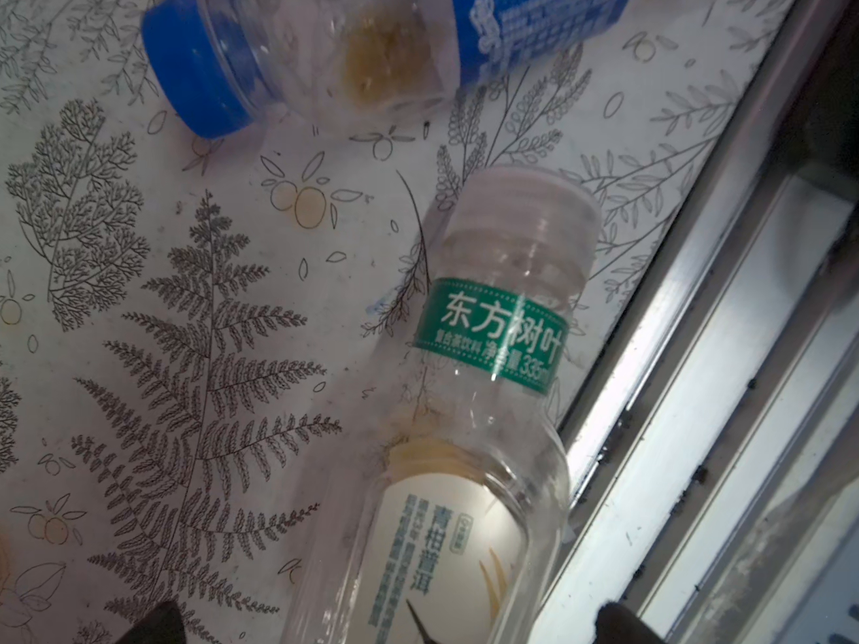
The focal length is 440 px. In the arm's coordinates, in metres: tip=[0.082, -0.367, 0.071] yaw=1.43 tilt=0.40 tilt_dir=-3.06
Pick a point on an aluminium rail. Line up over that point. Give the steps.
Aluminium rail: pixel (701, 440)
Where the gripper would land: (398, 609)
Offset right in the picture ~ 0.097 m
Offset up in the picture ~ 0.024 m
Picture right, in the arm's axes = (cos(yaw), sin(yaw)) = (cos(1.43), sin(1.43)) = (0.140, 0.990)
Picture up, in the arm's axes = (-sin(yaw), cos(yaw)) = (-0.990, 0.140)
Move = offset right * picture right + offset up * picture up = 0.097 * (0.140, 0.990) + 0.024 * (-0.990, 0.140) = (-0.010, 0.099) m
Goal = tip + move = (0.082, -0.367) + (-0.010, 0.099) = (0.072, -0.268) m
Length of the move = sqrt((-0.010)**2 + 0.099**2) = 0.100 m
Already lined up (within 0.02 m)? 0.100 >= 0.02, so no
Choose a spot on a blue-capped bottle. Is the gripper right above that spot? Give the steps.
Blue-capped bottle: pixel (327, 38)
Where the gripper would land: (398, 609)
Offset right in the picture ~ -0.019 m
Offset up in the picture ~ 0.126 m
Picture right, in the arm's axes = (cos(yaw), sin(yaw)) = (cos(1.43), sin(1.43)) = (0.140, 0.990)
Picture up, in the arm's axes = (-sin(yaw), cos(yaw)) = (-0.990, 0.140)
Move = offset right * picture right + offset up * picture up = -0.019 * (0.140, 0.990) + 0.126 * (-0.990, 0.140) = (-0.127, -0.001) m
Goal = tip + move = (0.082, -0.367) + (-0.127, -0.001) = (-0.045, -0.368) m
Length of the move = sqrt((-0.127)**2 + (-0.001)**2) = 0.127 m
Lined up (within 0.02 m)? 0.127 >= 0.02, so no
